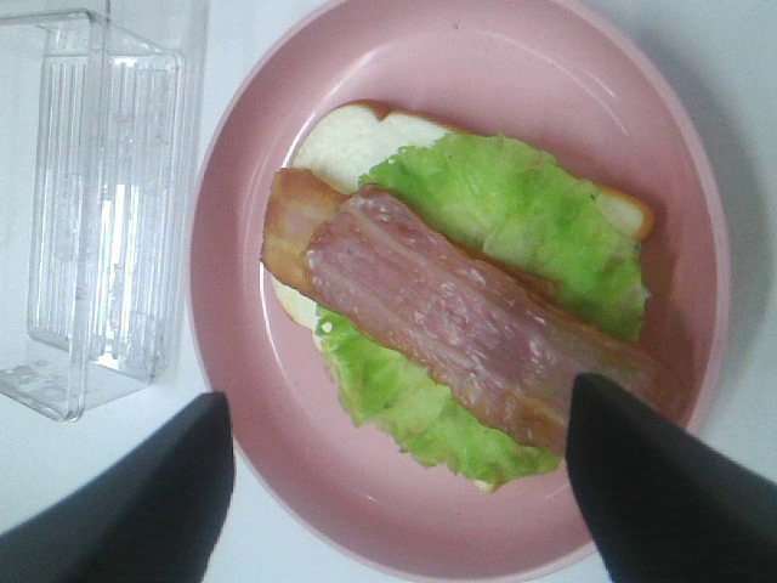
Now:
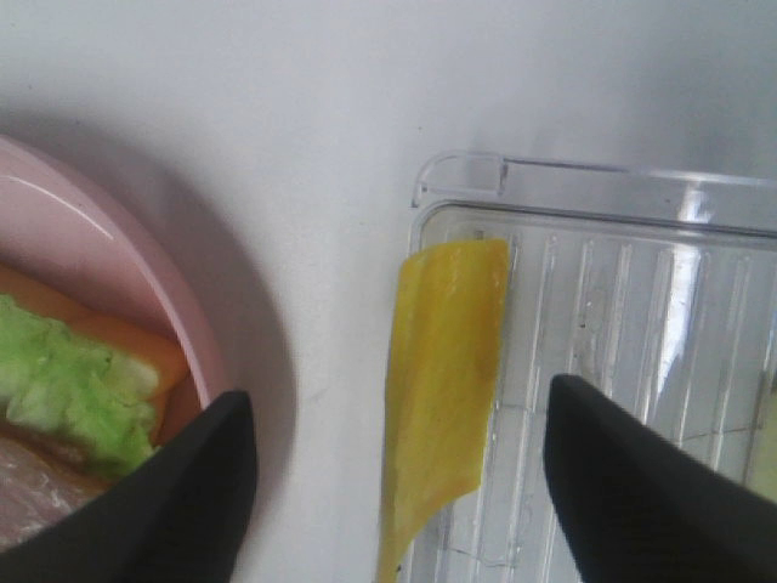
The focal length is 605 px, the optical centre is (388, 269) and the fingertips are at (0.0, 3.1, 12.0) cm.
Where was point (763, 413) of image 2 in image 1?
out of view
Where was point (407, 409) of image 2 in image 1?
out of view
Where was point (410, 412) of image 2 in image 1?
out of view
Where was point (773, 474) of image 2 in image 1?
out of view
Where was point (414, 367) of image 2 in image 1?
out of view
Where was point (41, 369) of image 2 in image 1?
[518, 209]
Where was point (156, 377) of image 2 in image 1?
[640, 216]
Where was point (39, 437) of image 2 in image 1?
[514, 270]
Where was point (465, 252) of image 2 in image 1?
out of view
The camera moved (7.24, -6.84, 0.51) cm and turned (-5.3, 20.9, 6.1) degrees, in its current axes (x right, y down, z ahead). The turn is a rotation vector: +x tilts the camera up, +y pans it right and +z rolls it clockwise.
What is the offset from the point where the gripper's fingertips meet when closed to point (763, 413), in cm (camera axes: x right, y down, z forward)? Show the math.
Match in image 1: out of view, so can't triangulate
Estimated depth ~ 18.3 cm
Right of the camera ~ 11.2 cm
Down from the camera ~ 4.3 cm
From the fingertips = (right, down, depth) - fingertips = (11.2, 4.3, 18.3) - (0.0, 3.1, 12.0) = (11.2, 1.2, 6.3) cm
Would closing now pinch that exact spot? no
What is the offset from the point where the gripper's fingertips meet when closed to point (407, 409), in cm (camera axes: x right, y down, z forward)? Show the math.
Match in image 1: out of view, so can't triangulate
Estimated depth ~ 14.3 cm
Right of the camera = (x - centre x) * depth / focal length = (407 - 388) * 14.3 / 605 = 0.4 cm
Down from the camera = (y - centre y) * depth / focal length = (409 - 269) * 14.3 / 605 = 3.3 cm
From the fingertips = (right, down, depth) - fingertips = (0.4, 3.3, 14.3) - (0.0, 3.1, 12.0) = (0.4, 0.2, 2.3) cm
Would closing now pinch that exact spot? no
